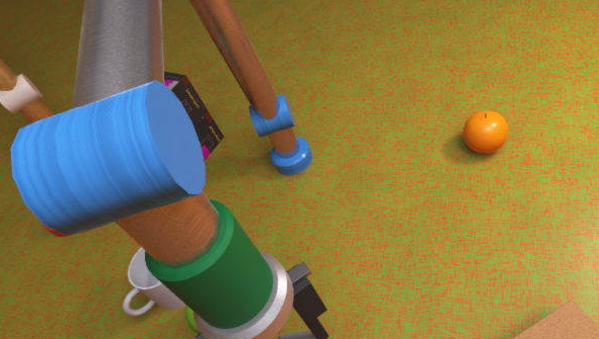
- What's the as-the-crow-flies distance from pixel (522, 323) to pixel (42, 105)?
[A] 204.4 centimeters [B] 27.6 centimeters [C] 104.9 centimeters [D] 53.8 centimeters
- C
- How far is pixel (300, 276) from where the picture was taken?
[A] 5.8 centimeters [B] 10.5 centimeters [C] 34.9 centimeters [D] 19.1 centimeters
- C
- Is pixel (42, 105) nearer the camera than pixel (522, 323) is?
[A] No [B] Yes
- A
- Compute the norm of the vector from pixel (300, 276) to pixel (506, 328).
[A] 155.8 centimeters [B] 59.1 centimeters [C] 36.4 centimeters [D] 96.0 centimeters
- C
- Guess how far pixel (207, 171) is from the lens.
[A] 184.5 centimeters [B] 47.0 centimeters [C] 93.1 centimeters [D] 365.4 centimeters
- C
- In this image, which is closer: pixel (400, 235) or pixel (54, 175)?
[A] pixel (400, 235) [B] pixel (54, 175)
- B
